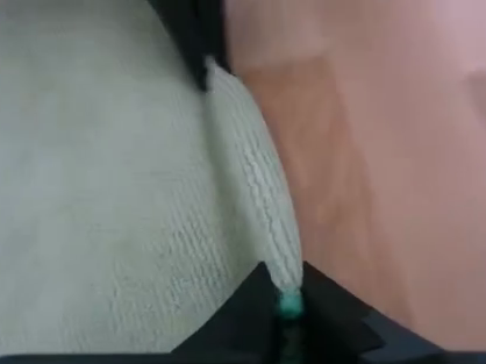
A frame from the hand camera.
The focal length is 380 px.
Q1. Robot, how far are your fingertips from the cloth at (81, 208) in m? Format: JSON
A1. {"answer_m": 0.080}

